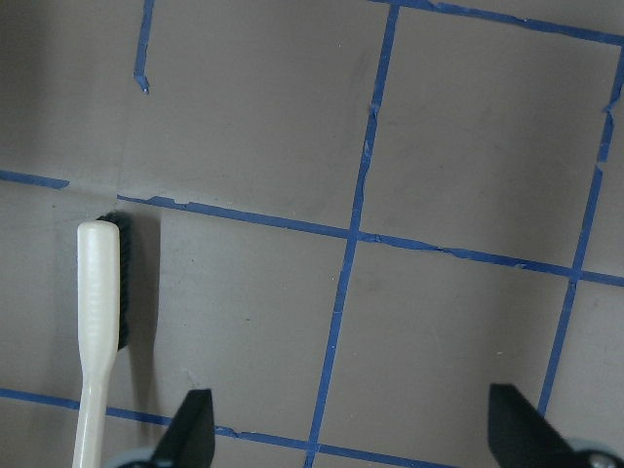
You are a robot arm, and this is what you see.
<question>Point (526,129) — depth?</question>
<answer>Roughly 47 cm.</answer>
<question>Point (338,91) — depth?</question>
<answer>Roughly 46 cm.</answer>
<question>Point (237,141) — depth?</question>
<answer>Roughly 47 cm.</answer>
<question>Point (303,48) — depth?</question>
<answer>Roughly 46 cm.</answer>
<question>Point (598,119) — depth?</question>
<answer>Roughly 47 cm.</answer>
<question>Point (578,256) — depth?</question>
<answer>Roughly 48 cm.</answer>
